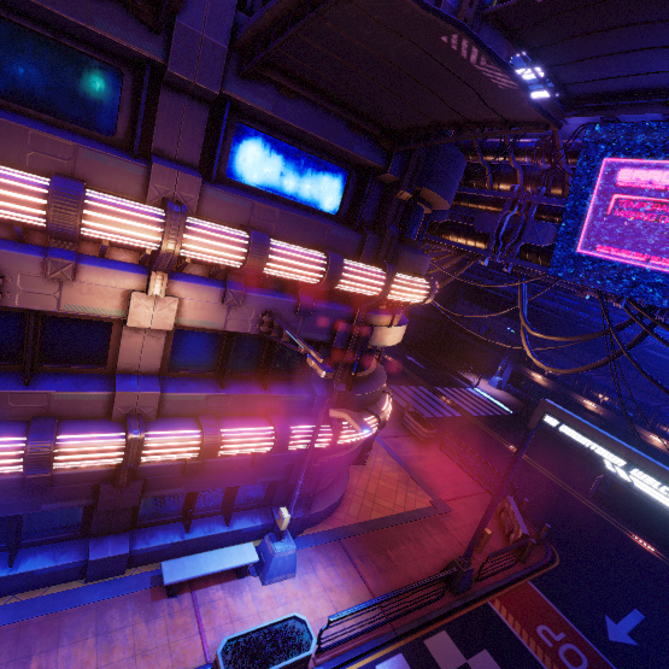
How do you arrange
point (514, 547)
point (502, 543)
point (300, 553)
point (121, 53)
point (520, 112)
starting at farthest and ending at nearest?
point (502, 543), point (514, 547), point (300, 553), point (121, 53), point (520, 112)

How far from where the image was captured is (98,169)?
6.96 m

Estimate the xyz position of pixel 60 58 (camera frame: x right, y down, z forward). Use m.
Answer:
(-4.54, -4.59, 6.75)

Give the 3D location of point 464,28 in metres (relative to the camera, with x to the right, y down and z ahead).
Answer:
(1.49, -3.49, 4.39)

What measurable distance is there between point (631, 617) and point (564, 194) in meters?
16.1

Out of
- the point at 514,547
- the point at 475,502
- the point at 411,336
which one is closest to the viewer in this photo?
the point at 514,547

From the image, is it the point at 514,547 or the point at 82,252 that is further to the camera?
the point at 514,547

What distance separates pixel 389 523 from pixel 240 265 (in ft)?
39.0

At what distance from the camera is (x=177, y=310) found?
8512mm

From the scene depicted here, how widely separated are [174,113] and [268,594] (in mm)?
12025

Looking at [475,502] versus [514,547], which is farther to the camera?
[475,502]

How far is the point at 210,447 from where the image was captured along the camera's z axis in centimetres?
913

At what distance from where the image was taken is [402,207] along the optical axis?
10061 mm

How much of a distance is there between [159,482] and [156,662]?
3.79 m

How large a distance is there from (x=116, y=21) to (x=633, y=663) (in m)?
21.5

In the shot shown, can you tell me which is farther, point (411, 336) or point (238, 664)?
point (411, 336)

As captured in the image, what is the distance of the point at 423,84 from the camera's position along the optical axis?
6367mm

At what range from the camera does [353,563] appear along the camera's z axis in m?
12.7

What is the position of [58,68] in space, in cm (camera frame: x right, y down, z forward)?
(-460, -445, 678)

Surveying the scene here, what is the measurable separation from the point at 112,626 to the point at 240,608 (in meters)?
2.94

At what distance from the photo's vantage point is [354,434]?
38.4 ft

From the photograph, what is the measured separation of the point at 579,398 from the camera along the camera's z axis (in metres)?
31.4

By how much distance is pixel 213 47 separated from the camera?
695 centimetres
